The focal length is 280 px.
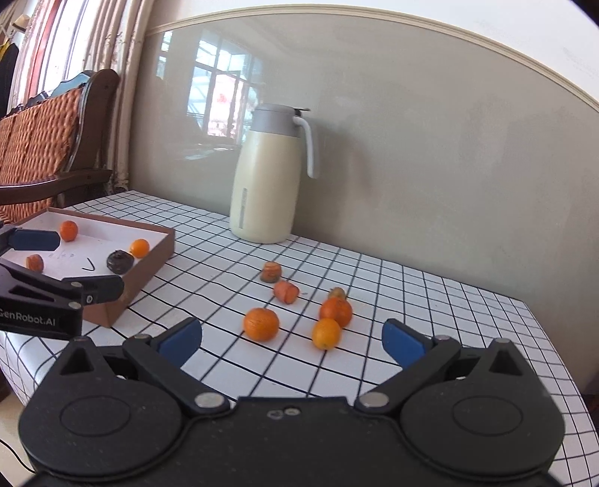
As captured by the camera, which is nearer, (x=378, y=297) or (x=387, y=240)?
(x=378, y=297)

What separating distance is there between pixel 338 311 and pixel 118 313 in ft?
0.894

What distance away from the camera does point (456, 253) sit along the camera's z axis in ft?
1.849

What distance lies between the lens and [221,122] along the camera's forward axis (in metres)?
0.662

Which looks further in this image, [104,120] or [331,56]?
[104,120]

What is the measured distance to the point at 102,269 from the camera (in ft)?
1.196

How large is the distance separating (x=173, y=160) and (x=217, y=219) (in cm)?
27.4

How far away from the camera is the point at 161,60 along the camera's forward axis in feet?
2.155

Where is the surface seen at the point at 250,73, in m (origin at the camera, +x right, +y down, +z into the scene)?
(-0.105, -0.458, 0.593)

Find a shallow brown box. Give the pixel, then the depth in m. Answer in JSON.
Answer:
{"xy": [150, 259], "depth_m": 0.364}

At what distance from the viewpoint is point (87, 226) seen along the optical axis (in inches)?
17.20

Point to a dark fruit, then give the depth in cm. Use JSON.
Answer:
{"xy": [120, 260], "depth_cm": 35.8}

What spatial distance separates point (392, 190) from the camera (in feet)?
1.891

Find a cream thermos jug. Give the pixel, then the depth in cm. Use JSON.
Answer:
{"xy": [267, 176], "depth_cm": 51.6}

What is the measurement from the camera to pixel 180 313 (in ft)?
1.066

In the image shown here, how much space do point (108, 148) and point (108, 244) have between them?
1.768ft

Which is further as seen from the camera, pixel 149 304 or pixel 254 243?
pixel 254 243

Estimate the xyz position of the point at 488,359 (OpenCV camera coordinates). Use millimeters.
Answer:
(60, 32, 66)

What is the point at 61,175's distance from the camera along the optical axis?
1.935 feet

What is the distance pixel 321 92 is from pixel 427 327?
0.530 meters
